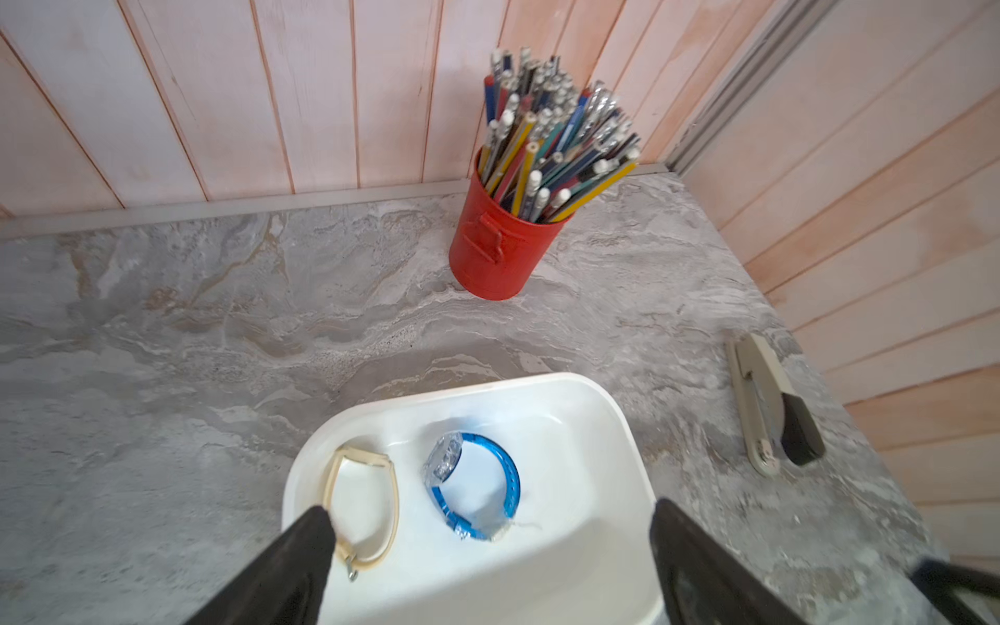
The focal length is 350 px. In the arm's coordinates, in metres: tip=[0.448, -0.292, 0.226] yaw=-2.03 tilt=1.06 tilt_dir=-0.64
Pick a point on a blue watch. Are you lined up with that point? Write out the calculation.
Blue watch: at (510, 476)
Where the gripper would land if it went straight down: (412, 541)
Gap right in the image ~ 0.071 m
Gap up in the image ~ 0.042 m
Image right, in the arm's axes = (cos(yaw), sin(yaw)) = (cos(-2.03), sin(-2.03)) = (-0.443, -0.896)
Image up, in the arm's axes = (-sin(yaw), cos(yaw)) = (0.896, -0.443)
Move = gap right * image right + gap up * image up = 0.071 * (-0.443, -0.896) + 0.042 * (0.896, -0.443) = (0.006, -0.082) m
New position = tip + move = (0.448, -0.292) + (0.006, -0.082) = (0.454, -0.374) m
Length of the move = sqrt(0.006**2 + (-0.082)**2) = 0.082 m
Lined up (within 0.02 m)? 0.082 >= 0.02, so no
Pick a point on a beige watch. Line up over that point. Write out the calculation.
Beige watch: at (392, 502)
Where the gripper would land if it went straight down: (412, 541)
Gap right in the image ~ -0.017 m
Gap up in the image ~ 0.023 m
Image right, in the arm's axes = (cos(yaw), sin(yaw)) = (cos(-2.03), sin(-2.03)) = (-0.443, -0.896)
Image up, in the arm's axes = (-sin(yaw), cos(yaw)) = (0.896, -0.443)
Move = gap right * image right + gap up * image up = -0.017 * (-0.443, -0.896) + 0.023 * (0.896, -0.443) = (0.028, 0.005) m
New position = tip + move = (0.448, -0.292) + (0.028, 0.005) = (0.476, -0.287) m
Length of the move = sqrt(0.028**2 + 0.005**2) = 0.028 m
Lined up to begin with (within 0.02 m)? 0.028 >= 0.02, so no
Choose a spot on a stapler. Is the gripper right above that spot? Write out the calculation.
Stapler: at (769, 406)
Where the gripper would land if it went straight down: (412, 541)
Gap right in the image ~ 0.366 m
Gap up in the image ~ 0.117 m
Image right, in the arm's axes = (cos(yaw), sin(yaw)) = (cos(-2.03), sin(-2.03)) = (-0.443, -0.896)
Image up, in the arm's axes = (-sin(yaw), cos(yaw)) = (0.896, -0.443)
Move = gap right * image right + gap up * image up = 0.366 * (-0.443, -0.896) + 0.117 * (0.896, -0.443) = (-0.057, -0.380) m
New position = tip + move = (0.448, -0.292) + (-0.057, -0.380) = (0.391, -0.672) m
Length of the move = sqrt((-0.057)**2 + (-0.380)**2) = 0.384 m
Lined up (within 0.02 m)? 0.384 >= 0.02, so no
